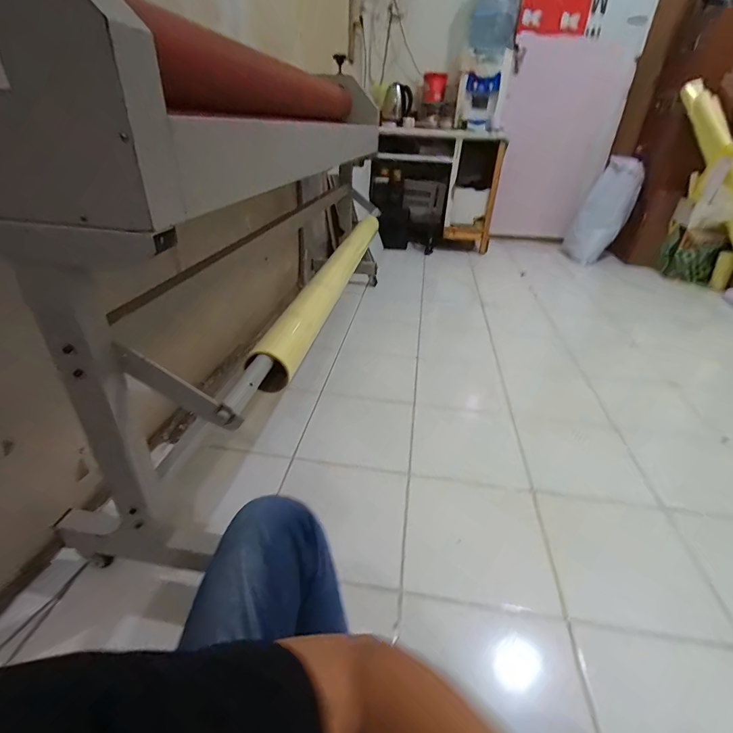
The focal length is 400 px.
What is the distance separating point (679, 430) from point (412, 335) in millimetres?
953

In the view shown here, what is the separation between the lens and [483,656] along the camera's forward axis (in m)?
0.694

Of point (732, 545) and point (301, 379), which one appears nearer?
point (732, 545)

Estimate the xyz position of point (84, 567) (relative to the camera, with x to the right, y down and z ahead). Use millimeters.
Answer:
(-532, 380, 753)

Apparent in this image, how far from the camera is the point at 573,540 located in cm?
97.8

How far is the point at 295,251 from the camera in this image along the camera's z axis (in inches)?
76.91

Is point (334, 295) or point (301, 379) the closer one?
point (334, 295)

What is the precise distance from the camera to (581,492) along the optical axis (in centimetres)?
104.2

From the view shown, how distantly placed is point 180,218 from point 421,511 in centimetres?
76.7

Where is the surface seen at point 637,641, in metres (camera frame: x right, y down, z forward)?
(0.461, 0.467, 0.677)

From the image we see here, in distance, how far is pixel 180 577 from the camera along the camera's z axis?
79.9 centimetres

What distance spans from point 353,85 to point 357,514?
1.662 m

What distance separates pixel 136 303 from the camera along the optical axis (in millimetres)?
597

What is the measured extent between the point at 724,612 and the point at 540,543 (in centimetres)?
35.7

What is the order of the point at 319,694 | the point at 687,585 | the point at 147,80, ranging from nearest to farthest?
the point at 319,694
the point at 147,80
the point at 687,585

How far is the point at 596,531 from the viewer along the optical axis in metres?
0.969

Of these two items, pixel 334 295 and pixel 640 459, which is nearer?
pixel 334 295

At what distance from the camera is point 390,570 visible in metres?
0.782

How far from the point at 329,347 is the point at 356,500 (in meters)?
0.827

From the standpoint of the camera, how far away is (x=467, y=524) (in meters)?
0.898

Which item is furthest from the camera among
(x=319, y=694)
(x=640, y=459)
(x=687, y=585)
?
(x=640, y=459)

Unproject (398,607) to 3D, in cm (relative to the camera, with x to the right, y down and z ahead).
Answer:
(6.0, 45.2, 74.7)

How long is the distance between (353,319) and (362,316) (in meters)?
0.067
